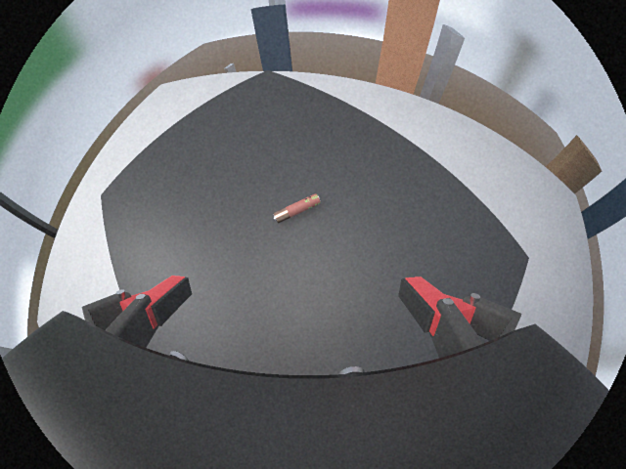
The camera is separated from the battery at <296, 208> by 0.186 m.
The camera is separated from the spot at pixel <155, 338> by 0.151 m.
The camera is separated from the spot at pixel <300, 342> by 0.153 m.
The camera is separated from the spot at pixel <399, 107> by 0.259 m.
